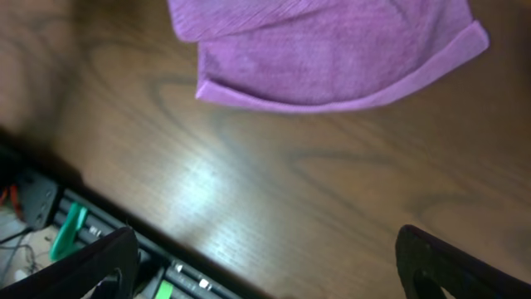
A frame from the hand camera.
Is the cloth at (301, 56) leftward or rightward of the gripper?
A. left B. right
B. right

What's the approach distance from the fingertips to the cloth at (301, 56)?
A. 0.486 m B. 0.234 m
B. 0.234 m

